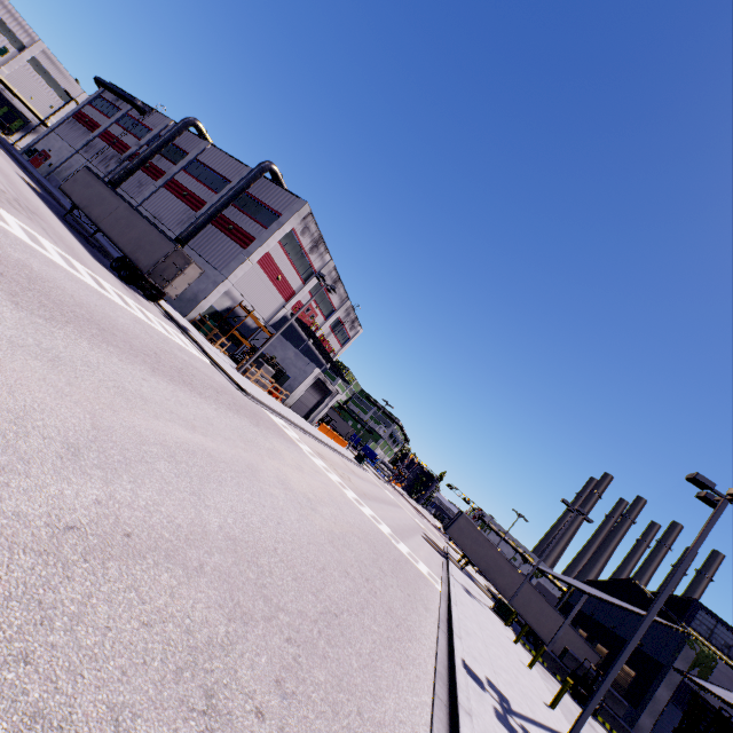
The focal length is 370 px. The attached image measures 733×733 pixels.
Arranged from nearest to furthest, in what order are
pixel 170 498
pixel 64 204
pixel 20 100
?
pixel 170 498, pixel 64 204, pixel 20 100

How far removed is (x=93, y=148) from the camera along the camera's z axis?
145 feet

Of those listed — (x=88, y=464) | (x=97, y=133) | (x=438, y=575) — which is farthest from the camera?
(x=97, y=133)

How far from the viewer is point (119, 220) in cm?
2534

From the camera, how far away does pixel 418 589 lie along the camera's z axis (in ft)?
47.2

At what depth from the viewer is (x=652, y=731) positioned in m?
23.0

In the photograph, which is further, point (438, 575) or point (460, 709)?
point (438, 575)

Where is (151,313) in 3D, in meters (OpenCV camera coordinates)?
(-12.27, -3.04, 20.94)

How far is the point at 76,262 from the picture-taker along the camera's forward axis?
632 inches

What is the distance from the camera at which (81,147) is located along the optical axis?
4444 centimetres

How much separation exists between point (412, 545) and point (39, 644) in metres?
24.4

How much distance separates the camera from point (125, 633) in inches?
129

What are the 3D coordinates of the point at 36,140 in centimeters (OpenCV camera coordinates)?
(-4254, -2912, 4719)

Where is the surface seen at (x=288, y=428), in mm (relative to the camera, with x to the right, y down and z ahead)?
(-5348, 4255, 24984)

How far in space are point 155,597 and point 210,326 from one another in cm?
3100

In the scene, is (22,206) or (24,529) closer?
(24,529)

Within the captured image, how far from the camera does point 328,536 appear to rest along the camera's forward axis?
10797 millimetres

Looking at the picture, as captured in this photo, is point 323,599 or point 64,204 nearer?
point 323,599

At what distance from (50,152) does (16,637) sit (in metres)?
63.5

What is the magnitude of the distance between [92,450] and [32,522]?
1.90 metres

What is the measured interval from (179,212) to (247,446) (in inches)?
1315

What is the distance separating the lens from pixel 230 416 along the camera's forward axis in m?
14.3

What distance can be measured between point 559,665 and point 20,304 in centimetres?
3340
